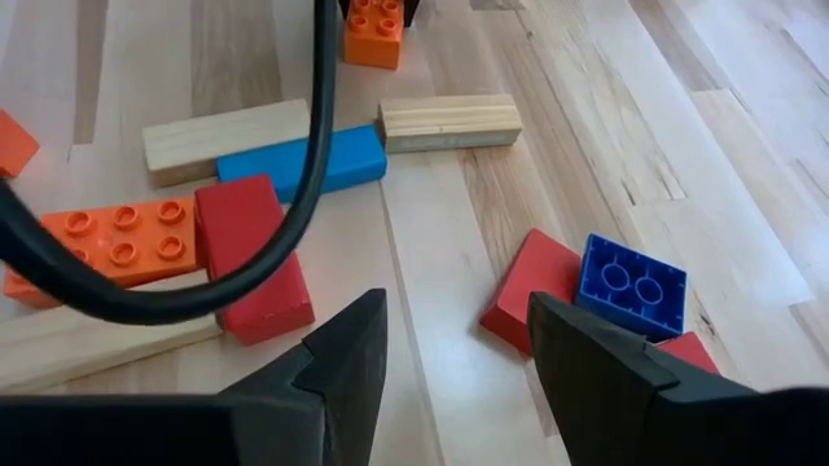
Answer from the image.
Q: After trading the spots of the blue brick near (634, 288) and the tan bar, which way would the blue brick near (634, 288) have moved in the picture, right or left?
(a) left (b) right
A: a
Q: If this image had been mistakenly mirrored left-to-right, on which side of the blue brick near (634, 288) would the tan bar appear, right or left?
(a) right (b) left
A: a
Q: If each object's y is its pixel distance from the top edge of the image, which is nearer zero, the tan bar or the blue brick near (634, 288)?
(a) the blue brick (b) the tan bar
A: b
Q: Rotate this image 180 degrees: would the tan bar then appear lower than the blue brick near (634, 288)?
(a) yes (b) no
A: a
